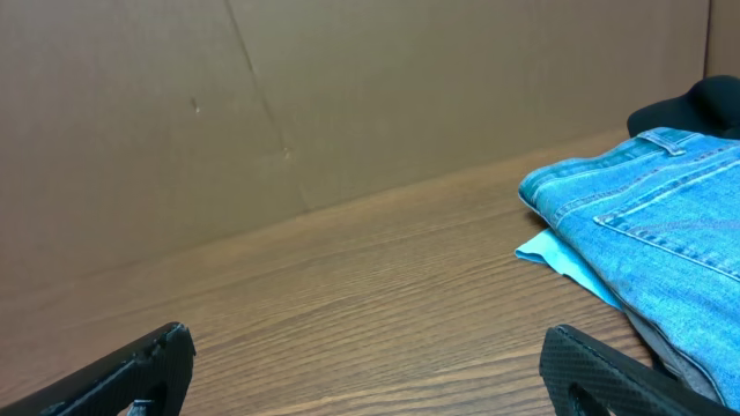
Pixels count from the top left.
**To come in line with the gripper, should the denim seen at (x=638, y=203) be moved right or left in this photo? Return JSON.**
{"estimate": "left"}

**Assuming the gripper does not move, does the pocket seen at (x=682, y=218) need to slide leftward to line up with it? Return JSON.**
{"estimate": true}

